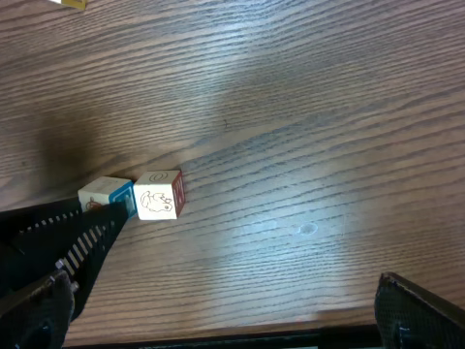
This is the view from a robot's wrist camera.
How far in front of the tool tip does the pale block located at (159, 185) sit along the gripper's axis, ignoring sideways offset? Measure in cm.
about 13.5 cm
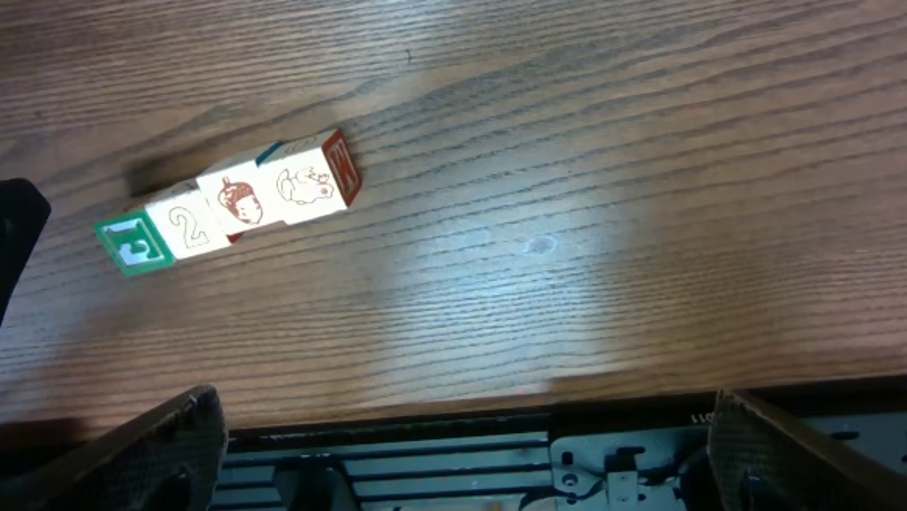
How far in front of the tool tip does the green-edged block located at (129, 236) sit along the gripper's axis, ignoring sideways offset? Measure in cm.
about 13.8 cm
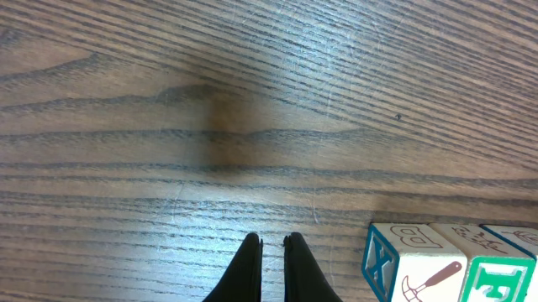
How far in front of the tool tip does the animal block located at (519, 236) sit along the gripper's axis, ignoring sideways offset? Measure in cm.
about 3.1 cm
